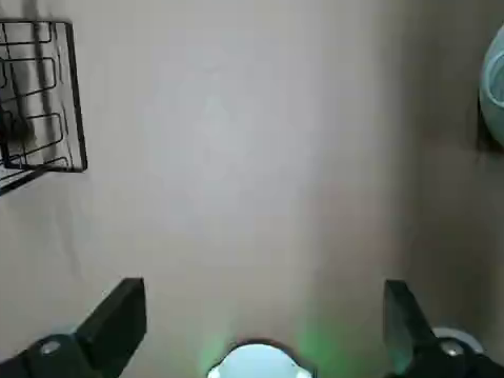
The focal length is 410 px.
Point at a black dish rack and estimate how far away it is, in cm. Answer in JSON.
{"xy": [26, 63], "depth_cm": 60.8}
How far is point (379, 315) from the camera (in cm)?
69.5
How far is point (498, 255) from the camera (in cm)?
65.0
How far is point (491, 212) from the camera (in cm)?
63.0
